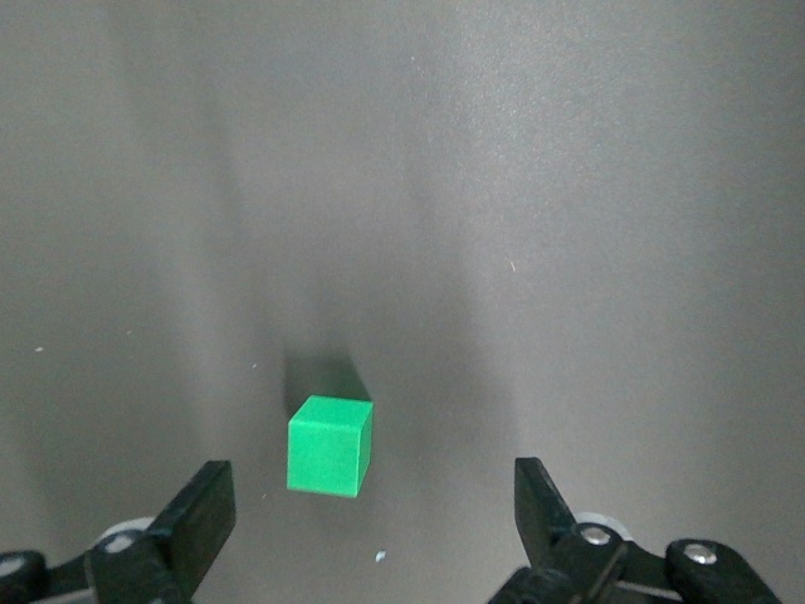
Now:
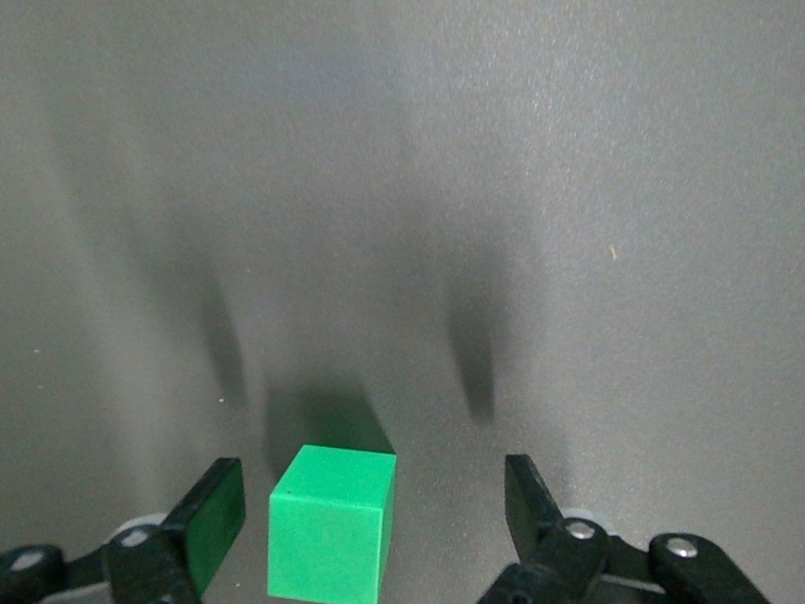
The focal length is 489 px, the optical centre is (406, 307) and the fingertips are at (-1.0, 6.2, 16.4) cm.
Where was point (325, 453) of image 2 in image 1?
[324, 401]
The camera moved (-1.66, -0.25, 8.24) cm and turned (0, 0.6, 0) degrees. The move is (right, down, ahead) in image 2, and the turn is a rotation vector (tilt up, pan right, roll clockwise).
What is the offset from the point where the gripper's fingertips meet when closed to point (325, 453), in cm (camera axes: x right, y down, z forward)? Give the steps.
Same point in image 1: (324, 401)
Lens distortion: small
Without the rotation = (324, 401) rotated by (0, -0.6, 0) degrees = (319, 401)
Disparity in y = 401 - 453 = -52 px
Pixels from centre = 401 - 307 = 94 px
Depth = (focal length * move down - pixels from centre * move ahead) / disparity = (489 * (-0.25) - 94 * 8.24) / (-52) = (-122.25 - 774.56) / (-52) = -896.81 / (-52) = 17.2 cm
Right of the camera = (x - centre x) * depth / focal length = (325 - 406) * 17.2 / 489 = -2.8 cm
Down from the camera = (y - centre y) * depth / focal length = (453 - 307) * 17.2 / 489 = 5.1 cm
From the fingertips = (right, down, depth) - fingertips = (-2.8, 5.1, 17.2) - (-1.0, 6.2, 16.4) = (-1.8, -1.1, 0.8) cm
Would the fingertips close on that exact spot? maybe
